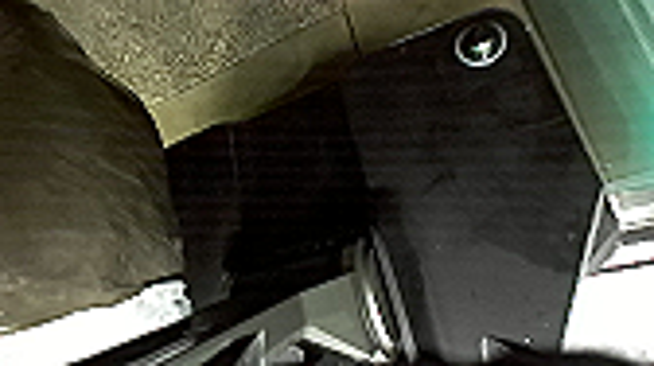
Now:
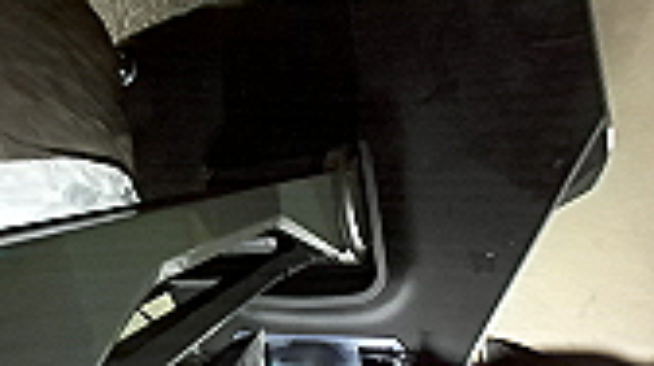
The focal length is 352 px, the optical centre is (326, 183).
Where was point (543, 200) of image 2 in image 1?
[566, 276]
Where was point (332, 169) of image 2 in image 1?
[350, 267]
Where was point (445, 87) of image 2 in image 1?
[445, 175]
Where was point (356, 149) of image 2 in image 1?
[370, 244]
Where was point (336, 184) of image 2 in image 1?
[356, 282]
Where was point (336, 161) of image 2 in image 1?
[353, 258]
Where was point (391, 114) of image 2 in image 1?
[398, 205]
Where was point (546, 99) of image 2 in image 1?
[544, 176]
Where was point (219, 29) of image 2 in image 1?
[232, 144]
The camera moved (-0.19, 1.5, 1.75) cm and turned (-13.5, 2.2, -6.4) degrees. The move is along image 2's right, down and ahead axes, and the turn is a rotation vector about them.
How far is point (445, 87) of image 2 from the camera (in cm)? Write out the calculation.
In image 1: (445, 175)
Lens distortion: small
With the camera's turn undone = (445, 175) rotated by (13.5, -2.2, 6.4) degrees = (438, 104)
Disparity in y = 104 - 87 = 17 px
Pixels from centre = 104 - 183 = -79 px
Depth = (focal length * move down - pixels from centre * move ahead) / disparity = (352 * 1.5 - (-79) * 1.75) / 17 = (528 - (-138.25)) / 17 = 666.25 / 17 = 39.2 cm
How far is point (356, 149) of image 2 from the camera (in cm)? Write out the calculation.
In image 1: (370, 244)
Lens distortion: small
With the camera's turn undone = (370, 244) rotated by (13.5, -2.2, 6.4) degrees = (353, 164)
Disparity in y = 164 - 149 = 15 px
Pixels from centre = 164 - 183 = -19 px
Depth = (focal length * move down - pixels from centre * move ahead) / disparity = (352 * 1.5 - (-19) * 1.75) / 15 = (528 - (-33.25)) / 15 = 561.25 / 15 = 37.4 cm
